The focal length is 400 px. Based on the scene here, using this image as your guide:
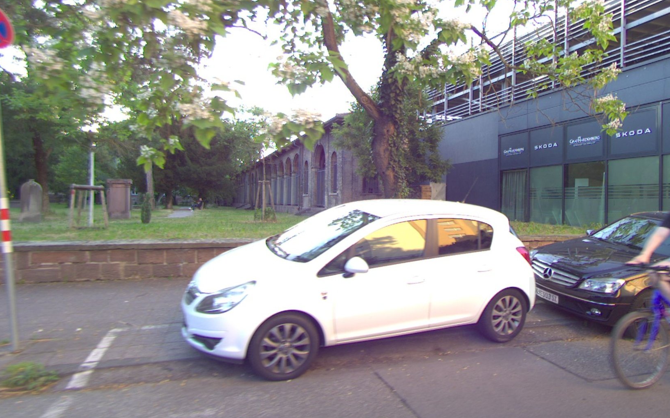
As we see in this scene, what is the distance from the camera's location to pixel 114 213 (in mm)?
19660

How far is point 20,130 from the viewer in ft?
70.7

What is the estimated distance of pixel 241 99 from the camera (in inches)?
147

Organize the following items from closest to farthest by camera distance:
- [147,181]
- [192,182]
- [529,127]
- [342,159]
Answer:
[529,127]
[342,159]
[147,181]
[192,182]

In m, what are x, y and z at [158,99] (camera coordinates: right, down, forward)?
(-2.95, -1.77, 6.93)

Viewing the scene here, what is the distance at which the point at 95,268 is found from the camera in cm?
673

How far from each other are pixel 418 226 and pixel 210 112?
236 cm

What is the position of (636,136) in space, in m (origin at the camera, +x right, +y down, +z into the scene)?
(9.71, -2.24, 12.32)

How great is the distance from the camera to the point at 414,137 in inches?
696

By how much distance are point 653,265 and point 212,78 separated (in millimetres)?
4365

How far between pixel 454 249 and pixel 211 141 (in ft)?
145

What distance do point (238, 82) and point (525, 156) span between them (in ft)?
51.1

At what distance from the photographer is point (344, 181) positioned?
23.0m

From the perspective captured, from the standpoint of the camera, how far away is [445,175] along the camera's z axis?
2216 cm

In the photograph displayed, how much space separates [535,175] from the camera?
20356mm

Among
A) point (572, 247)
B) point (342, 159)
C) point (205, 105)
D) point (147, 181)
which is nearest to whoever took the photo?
point (205, 105)

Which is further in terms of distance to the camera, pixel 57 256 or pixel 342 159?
pixel 342 159

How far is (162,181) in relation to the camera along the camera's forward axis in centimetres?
4305

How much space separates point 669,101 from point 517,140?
20.1 feet

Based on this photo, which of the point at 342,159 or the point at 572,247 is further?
the point at 342,159

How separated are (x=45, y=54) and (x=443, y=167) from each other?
16.9m

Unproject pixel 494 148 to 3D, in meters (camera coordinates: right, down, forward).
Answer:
(7.58, -2.75, 18.56)

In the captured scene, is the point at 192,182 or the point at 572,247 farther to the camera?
the point at 192,182
